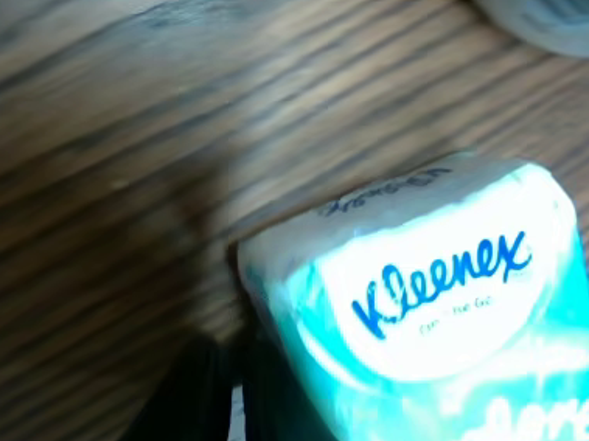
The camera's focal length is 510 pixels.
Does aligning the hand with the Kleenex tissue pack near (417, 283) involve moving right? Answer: Yes
